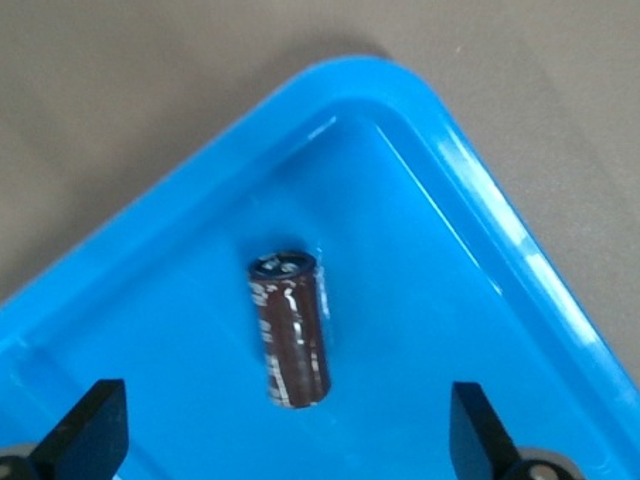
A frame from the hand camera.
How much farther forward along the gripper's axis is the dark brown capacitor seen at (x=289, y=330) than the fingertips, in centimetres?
5.9

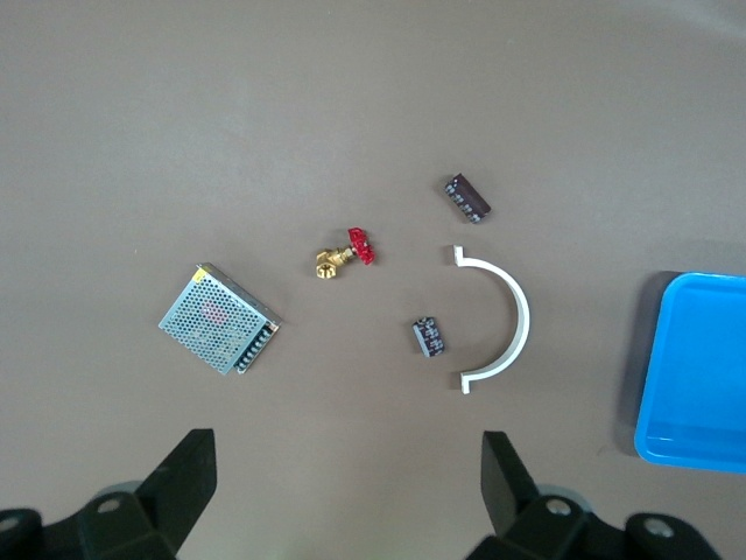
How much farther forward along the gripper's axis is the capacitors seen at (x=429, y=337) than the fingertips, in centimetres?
42.6

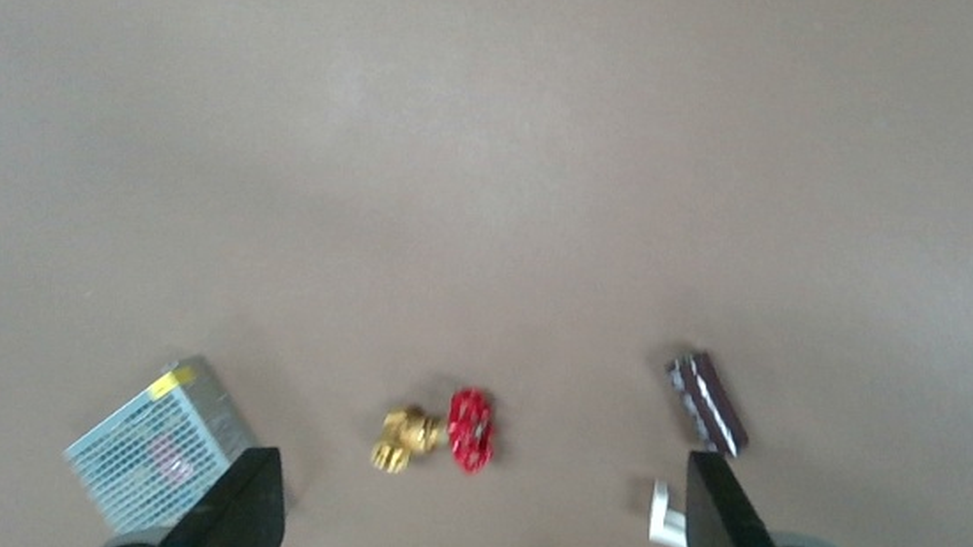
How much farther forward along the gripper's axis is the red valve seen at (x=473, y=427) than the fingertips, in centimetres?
25.1

